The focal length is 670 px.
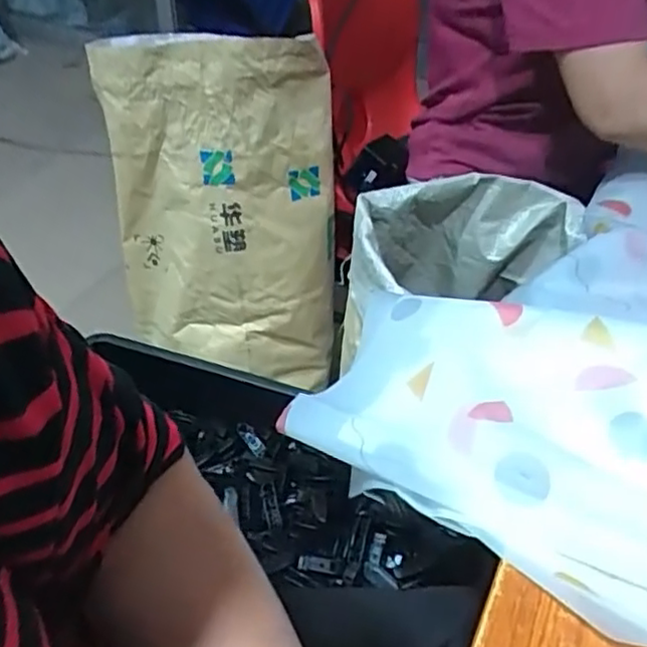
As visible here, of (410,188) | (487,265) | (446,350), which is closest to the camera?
(446,350)

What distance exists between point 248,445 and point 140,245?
0.313 metres

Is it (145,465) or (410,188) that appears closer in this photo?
(145,465)

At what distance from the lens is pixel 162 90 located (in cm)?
79.6

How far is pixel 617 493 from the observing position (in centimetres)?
36.9

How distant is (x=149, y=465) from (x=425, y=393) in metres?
0.215

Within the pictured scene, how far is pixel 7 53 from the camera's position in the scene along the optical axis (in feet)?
7.628

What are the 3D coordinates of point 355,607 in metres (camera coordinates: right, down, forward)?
(0.025, 0.222, 0.521)

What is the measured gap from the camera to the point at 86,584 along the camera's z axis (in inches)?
12.20

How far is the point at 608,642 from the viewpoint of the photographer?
345 mm

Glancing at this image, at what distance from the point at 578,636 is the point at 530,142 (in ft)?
2.074

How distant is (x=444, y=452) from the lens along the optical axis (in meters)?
0.417

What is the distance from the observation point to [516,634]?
347 millimetres

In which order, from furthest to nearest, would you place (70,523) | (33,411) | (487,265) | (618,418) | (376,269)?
(487,265) > (376,269) > (618,418) > (70,523) > (33,411)

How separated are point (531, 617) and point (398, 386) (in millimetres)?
176

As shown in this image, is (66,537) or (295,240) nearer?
(66,537)

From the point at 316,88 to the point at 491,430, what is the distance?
532mm

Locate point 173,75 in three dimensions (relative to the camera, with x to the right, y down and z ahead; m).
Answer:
(-0.177, -0.292, 0.786)

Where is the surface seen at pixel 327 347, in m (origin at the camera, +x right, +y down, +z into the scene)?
(0.005, 0.034, 0.969)

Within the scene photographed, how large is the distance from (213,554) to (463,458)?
0.172m

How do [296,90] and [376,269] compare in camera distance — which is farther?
[296,90]

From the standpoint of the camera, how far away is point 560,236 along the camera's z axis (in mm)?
788

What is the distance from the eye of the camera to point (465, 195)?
795 millimetres
